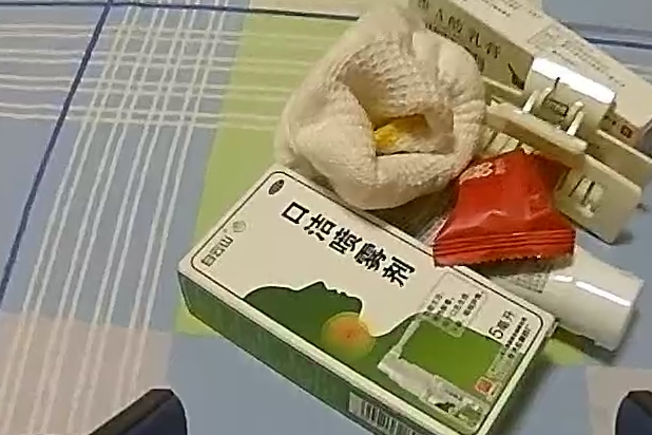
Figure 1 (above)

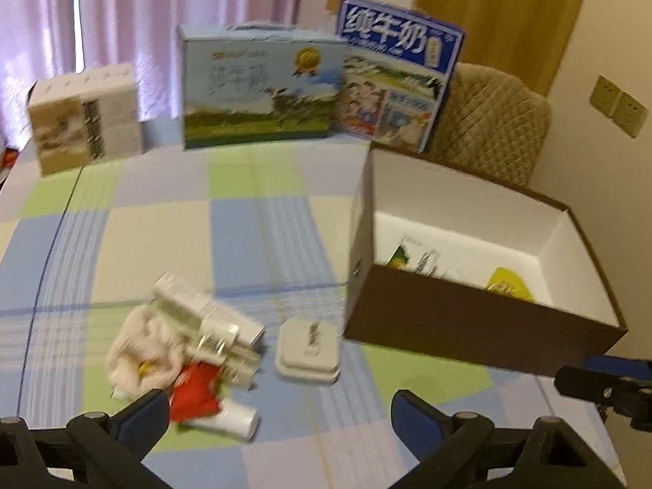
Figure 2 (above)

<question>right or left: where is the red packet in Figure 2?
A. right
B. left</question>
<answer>B</answer>
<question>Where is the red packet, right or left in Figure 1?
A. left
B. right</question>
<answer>B</answer>
